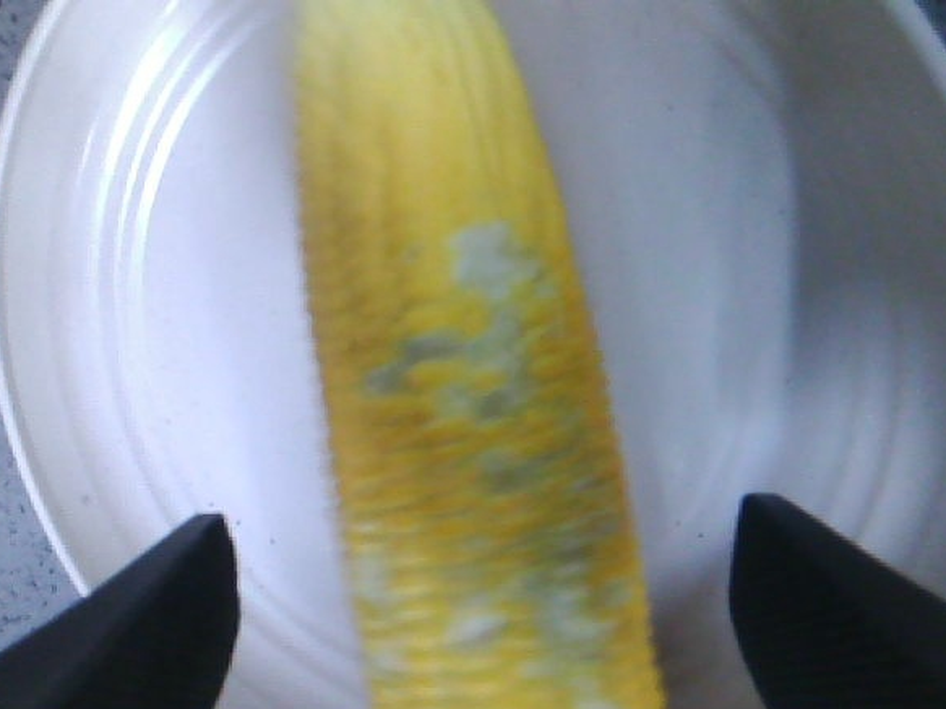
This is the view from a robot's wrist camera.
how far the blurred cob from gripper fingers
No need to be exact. Approximately 4 centimetres
